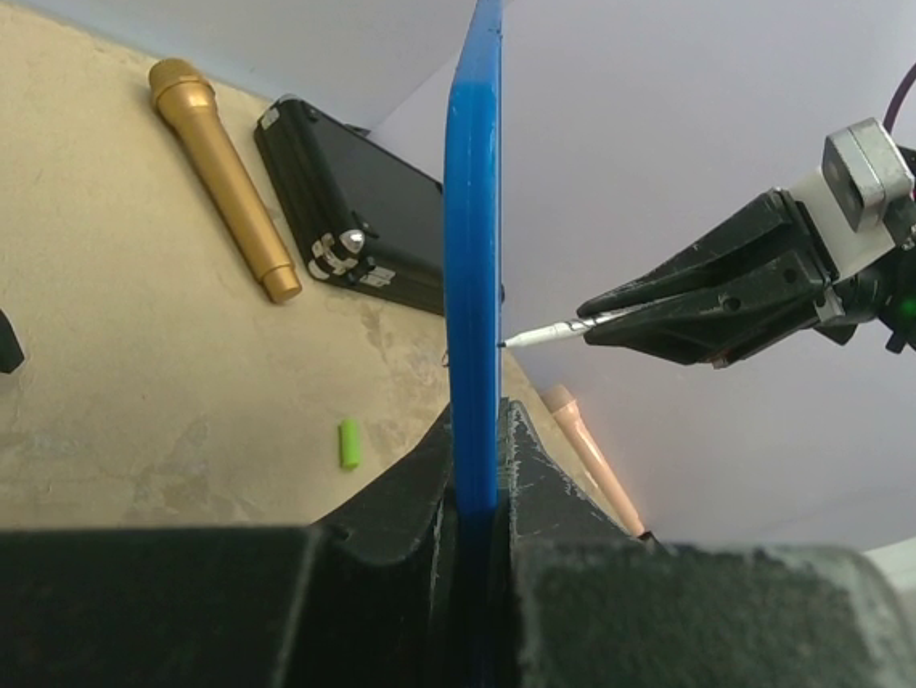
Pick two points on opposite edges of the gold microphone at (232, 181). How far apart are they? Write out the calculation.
Real size ≈ 23.1 cm
Opposite edges: (162, 61), (298, 293)
Apparent size = √((298 − 162)² + (293 − 61)²) = 269 px
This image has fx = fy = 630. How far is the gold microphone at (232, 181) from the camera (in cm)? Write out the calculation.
Distance = focal length × real size / apparent size = 630 × 23.1 / 269 = 54.1 cm
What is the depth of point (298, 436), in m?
0.441
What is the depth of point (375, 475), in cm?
48.5
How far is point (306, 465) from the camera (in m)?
0.432
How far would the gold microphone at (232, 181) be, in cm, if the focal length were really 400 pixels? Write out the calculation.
Distance = focal length × real size / apparent size = 400 × 23.1 / 269 = 34.3 cm
